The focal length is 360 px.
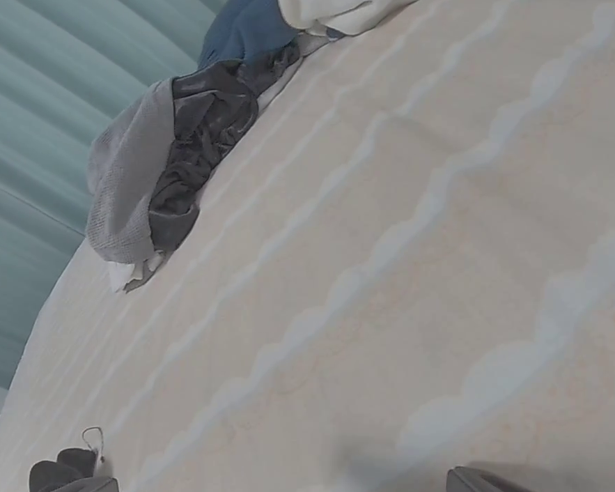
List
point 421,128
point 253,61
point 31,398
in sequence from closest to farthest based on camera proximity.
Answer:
point 421,128 → point 253,61 → point 31,398

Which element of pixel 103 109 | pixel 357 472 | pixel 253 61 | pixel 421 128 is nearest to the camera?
pixel 357 472

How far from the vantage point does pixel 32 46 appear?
1139 millimetres

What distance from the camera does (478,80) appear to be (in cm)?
18.0

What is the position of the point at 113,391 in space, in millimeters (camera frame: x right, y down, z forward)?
(-184, 135, 296)

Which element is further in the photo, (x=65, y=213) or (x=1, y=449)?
(x=65, y=213)

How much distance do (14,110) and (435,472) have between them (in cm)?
184.7

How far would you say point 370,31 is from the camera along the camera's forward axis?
1.058 ft

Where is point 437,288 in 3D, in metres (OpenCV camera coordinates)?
(0.049, 0.015, 0.133)

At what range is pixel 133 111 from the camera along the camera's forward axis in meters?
0.385

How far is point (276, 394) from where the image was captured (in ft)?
0.523

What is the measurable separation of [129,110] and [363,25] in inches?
10.64

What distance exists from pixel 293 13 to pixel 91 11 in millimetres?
1352

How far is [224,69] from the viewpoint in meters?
0.392

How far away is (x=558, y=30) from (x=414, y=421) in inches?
7.88

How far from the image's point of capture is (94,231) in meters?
0.353

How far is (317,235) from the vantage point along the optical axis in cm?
20.6

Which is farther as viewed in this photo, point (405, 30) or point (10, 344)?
point (10, 344)

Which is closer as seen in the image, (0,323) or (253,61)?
(253,61)

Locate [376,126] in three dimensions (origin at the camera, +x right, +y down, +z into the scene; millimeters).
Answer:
(43, -75, 224)

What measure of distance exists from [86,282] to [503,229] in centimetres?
84.3

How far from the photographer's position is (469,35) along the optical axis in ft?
0.683

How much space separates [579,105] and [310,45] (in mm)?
345
